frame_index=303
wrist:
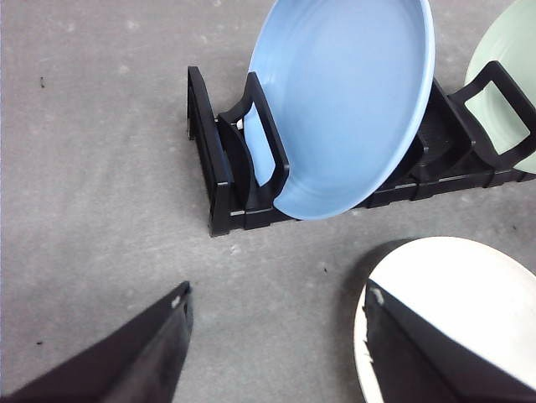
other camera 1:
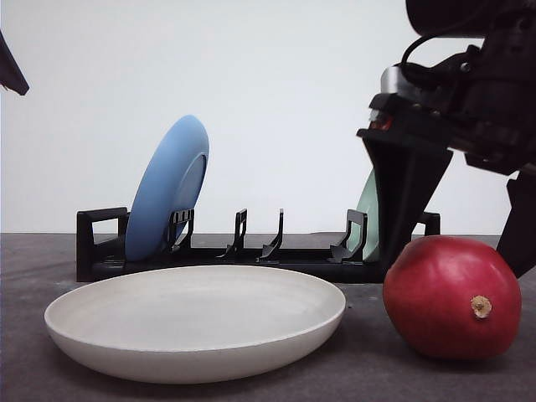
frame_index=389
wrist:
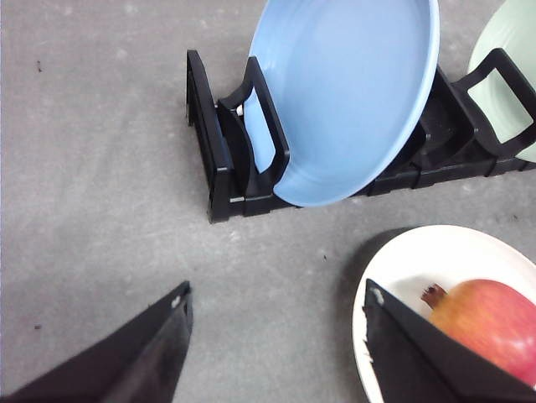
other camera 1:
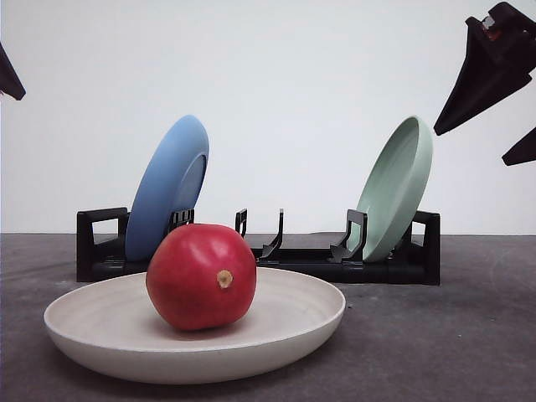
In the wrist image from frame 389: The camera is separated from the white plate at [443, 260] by 35.3 cm.
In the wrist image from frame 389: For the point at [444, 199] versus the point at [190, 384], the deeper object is the point at [444, 199].
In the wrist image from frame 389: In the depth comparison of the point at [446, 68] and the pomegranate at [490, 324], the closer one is the pomegranate at [490, 324].
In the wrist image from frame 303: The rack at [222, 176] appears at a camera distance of 26.7 cm.
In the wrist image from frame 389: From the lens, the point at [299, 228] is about 34.1 cm away.
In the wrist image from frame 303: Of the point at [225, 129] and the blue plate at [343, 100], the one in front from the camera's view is the blue plate at [343, 100].
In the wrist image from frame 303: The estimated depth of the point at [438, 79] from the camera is 50.4 cm.
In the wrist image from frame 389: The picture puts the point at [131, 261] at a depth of 29.6 cm.
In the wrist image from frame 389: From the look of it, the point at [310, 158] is 32.6 cm from the camera.
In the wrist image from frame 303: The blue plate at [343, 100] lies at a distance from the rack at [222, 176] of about 11.5 cm.
